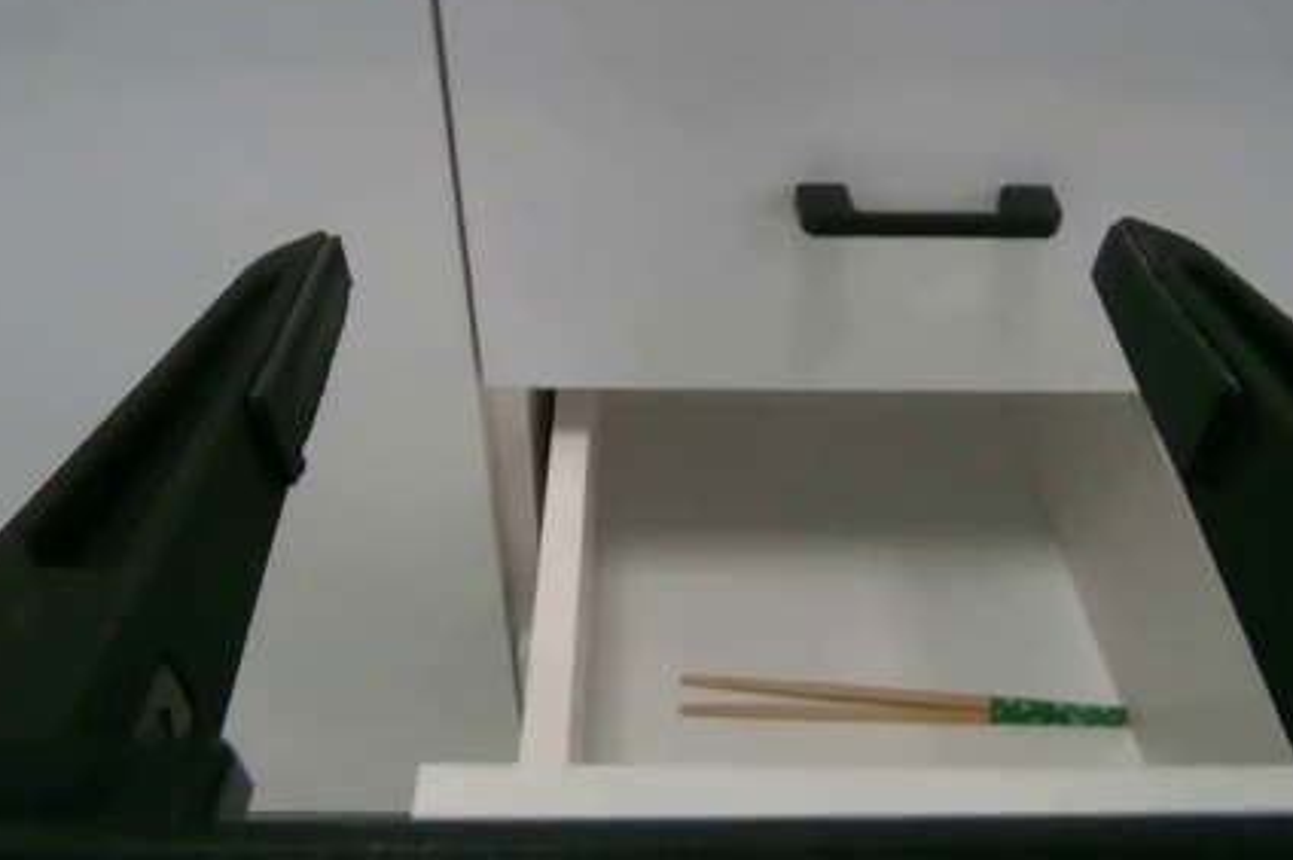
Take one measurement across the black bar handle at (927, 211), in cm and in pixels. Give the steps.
Actual size ≈ 10.3 cm
Edge pixels: (797, 211), (1062, 211)
Size in the image = 1062 − 797 = 265 px
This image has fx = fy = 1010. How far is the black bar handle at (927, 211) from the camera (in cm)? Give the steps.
Distance = focal length × actual size ÷ size in the image = 1010 × 10.3 ÷ 265 = 39.3 cm
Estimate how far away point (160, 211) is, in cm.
39.2
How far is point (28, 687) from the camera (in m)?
0.069
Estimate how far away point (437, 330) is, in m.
0.429
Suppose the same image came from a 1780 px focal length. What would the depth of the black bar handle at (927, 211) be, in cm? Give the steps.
Distance = focal length × actual size ÷ size in the image = 1780 × 10.3 ÷ 265 = 69.2 cm
